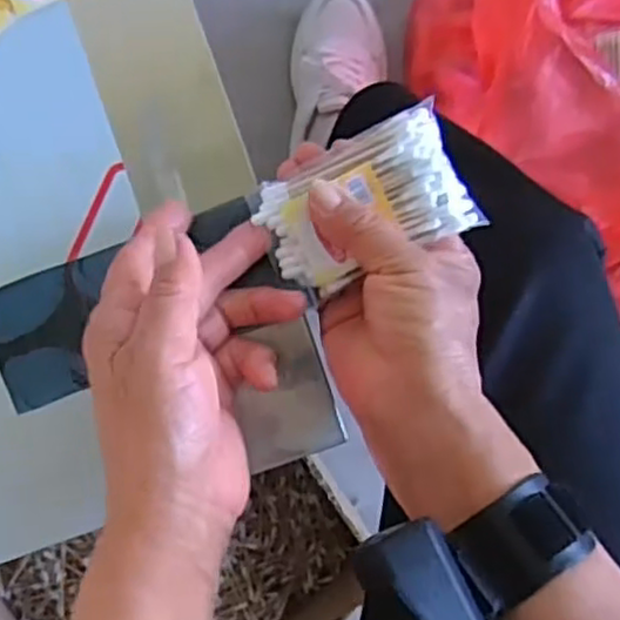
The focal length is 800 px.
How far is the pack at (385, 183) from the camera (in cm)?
35.8
